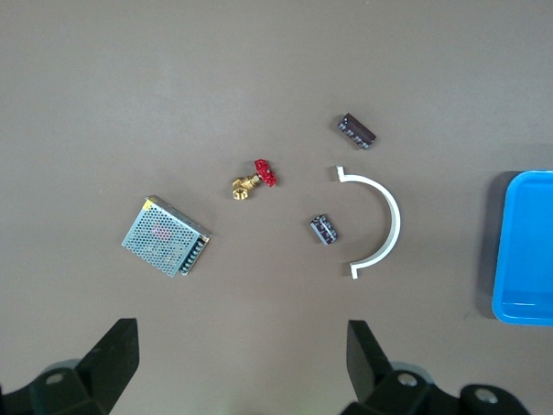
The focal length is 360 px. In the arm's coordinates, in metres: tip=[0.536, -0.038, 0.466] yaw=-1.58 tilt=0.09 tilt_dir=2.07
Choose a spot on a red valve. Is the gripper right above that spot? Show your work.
Red valve: pixel (263, 169)
Spot straight below the gripper: (279, 205)
Error right in the picture ≈ -0.024 m
Error up in the picture ≈ 0.067 m
Picture right, in the arm's axes = (cos(yaw), sin(yaw)) = (cos(-1.58), sin(-1.58)) = (-0.009, -1.000)
Picture up, in the arm's axes = (-sin(yaw), cos(yaw)) = (1.000, -0.009)
Move = error right × picture right + error up × picture up = -0.024 × (-0.009, -1.000) + 0.067 × (1.000, -0.009) = (0.067, 0.023) m
Goal = tip + move = (0.536, -0.038) + (0.067, 0.023) = (0.603, -0.015) m
Distance to move = √(0.067² + 0.023²) = 0.071 m
Lined up (within 0.02 m)? 0.071 ≥ 0.02, so no
